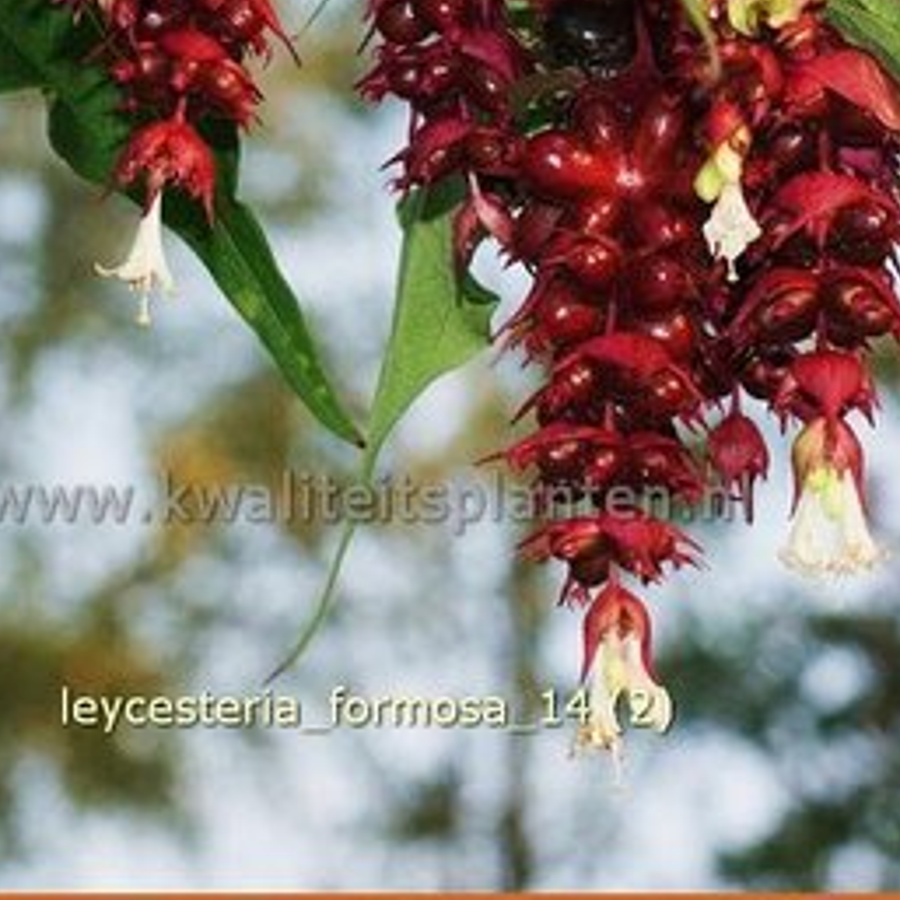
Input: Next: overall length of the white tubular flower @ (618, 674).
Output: 0.6 inches
